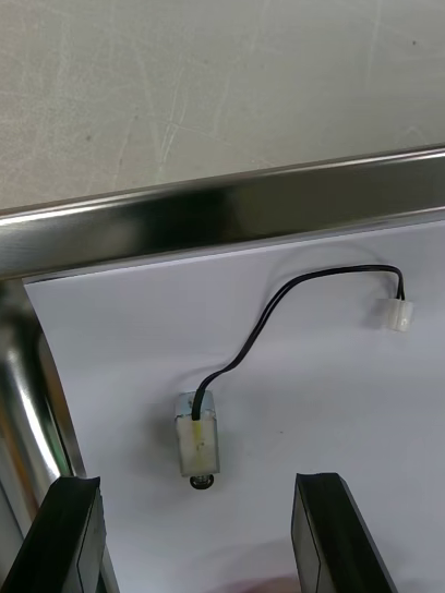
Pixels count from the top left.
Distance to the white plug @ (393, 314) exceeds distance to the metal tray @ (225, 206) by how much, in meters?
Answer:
0.041 meters
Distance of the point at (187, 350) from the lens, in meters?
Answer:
0.115 meters
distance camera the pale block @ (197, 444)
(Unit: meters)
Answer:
0.114 meters
